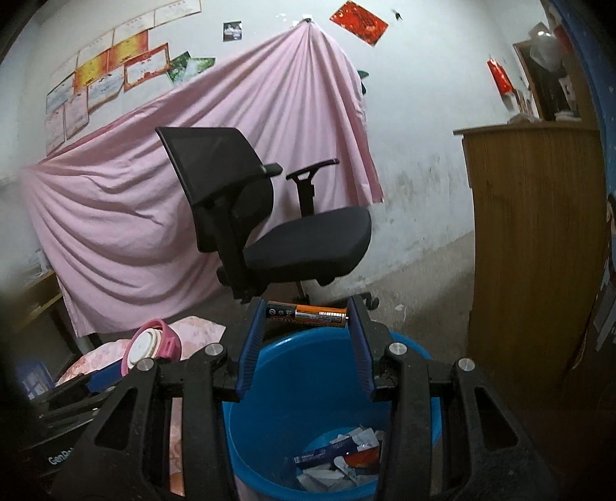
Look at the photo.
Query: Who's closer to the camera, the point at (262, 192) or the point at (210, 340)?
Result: the point at (210, 340)
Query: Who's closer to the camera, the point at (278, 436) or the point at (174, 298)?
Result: the point at (278, 436)
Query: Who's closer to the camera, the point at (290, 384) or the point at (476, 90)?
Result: the point at (290, 384)
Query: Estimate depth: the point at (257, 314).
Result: approximately 104 millimetres
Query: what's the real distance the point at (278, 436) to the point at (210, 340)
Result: approximately 201 millimetres
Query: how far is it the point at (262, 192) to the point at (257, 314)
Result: approximately 874 millimetres
